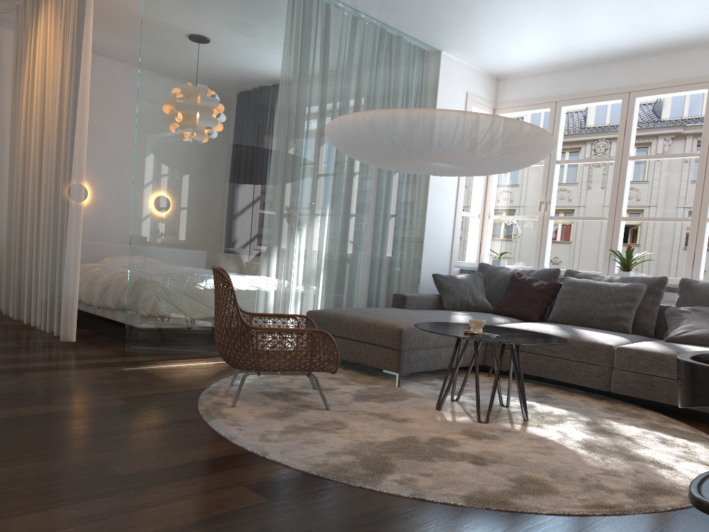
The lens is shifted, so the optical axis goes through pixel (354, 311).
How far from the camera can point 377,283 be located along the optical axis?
5431 millimetres

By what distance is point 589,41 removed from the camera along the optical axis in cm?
514

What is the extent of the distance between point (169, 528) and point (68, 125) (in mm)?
3710

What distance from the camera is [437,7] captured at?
470cm

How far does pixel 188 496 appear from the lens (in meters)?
2.01

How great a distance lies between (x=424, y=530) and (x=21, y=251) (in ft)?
15.4

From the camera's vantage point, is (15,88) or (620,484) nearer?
(620,484)

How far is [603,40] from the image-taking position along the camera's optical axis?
508 centimetres

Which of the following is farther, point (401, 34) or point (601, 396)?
point (401, 34)

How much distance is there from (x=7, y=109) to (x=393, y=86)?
3912 millimetres

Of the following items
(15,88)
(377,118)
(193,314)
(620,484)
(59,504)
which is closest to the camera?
(59,504)

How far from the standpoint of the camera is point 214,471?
2.25 m

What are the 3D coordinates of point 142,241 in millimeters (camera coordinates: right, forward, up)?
(-1338, 3860, 445)

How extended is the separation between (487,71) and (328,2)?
82.6 inches

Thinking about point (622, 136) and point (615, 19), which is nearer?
point (615, 19)

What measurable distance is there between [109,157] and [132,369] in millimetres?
3903

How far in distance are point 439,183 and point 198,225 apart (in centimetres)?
264

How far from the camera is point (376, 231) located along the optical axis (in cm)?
534

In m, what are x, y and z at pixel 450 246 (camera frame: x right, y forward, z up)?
(0.96, 6.11, 0.65)

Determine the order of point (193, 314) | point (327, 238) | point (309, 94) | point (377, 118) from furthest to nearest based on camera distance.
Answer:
point (327, 238), point (309, 94), point (193, 314), point (377, 118)

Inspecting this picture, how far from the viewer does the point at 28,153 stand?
513 centimetres

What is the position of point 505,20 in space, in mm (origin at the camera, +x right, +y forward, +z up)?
(1196, 4840, 2304)

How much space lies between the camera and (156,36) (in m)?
3.76
